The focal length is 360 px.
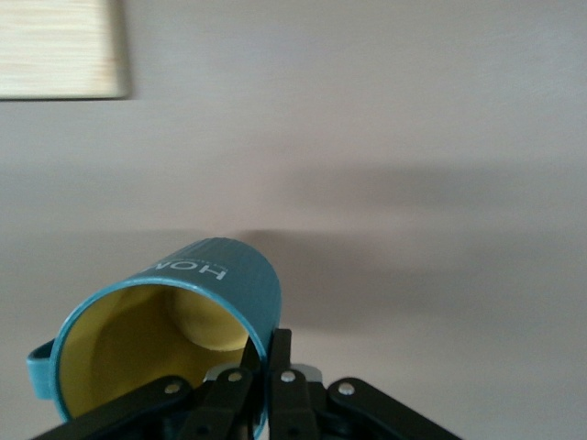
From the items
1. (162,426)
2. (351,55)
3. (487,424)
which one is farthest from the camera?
(487,424)

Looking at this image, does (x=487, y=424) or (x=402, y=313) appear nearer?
(x=402, y=313)

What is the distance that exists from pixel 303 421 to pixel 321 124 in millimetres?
189

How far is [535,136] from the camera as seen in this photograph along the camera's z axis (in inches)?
9.31

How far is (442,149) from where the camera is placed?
240mm

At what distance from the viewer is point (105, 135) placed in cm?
24.3

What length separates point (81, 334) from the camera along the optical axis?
0.136 meters

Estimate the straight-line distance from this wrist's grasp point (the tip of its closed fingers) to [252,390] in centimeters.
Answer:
4.5

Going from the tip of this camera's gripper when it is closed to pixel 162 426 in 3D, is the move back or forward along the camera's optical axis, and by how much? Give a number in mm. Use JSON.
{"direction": "back", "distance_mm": 61}

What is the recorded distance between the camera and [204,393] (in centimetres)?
11.4

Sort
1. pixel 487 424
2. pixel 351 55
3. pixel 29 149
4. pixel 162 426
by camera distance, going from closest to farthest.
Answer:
pixel 162 426, pixel 351 55, pixel 29 149, pixel 487 424

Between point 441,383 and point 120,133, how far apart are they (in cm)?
31.2

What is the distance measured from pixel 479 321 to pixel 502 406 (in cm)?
8.5

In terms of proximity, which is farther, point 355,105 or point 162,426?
point 355,105

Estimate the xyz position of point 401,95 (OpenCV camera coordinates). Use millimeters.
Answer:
(69, -83, 232)

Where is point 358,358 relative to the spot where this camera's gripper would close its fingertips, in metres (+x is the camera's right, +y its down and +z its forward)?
(0.061, 0.051, 0.120)

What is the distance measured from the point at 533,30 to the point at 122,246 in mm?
314

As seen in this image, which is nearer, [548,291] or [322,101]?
[322,101]

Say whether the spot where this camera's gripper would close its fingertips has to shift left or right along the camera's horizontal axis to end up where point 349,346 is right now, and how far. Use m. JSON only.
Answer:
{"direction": "right", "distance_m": 0.054}

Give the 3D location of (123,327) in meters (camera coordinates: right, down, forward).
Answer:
(-0.081, 0.050, 0.165)

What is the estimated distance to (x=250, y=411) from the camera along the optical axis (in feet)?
0.387

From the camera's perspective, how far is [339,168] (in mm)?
245

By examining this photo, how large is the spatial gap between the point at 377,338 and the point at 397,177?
0.419 ft

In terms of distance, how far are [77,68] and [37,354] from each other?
0.178m

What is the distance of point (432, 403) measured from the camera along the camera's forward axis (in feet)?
0.964

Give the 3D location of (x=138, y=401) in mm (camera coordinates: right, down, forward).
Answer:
(-46, 53, 103)

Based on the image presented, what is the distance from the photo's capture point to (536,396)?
11.41 inches
